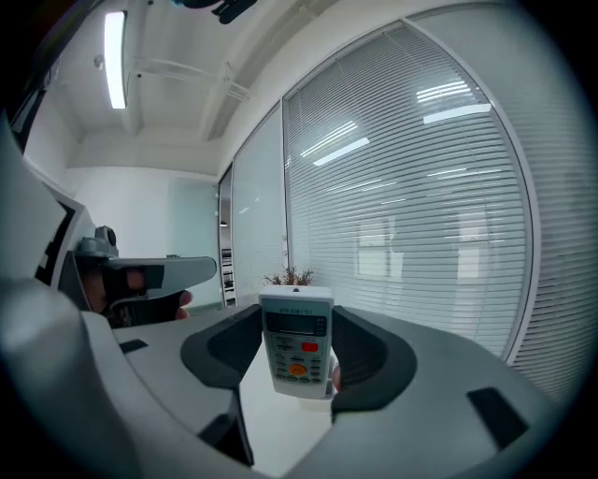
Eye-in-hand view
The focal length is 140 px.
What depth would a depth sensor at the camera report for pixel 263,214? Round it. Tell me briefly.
109 cm.
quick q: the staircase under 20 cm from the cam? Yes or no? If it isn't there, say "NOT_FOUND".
NOT_FOUND
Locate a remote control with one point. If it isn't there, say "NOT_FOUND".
297,348
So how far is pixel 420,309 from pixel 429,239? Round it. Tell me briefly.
25 cm or so.
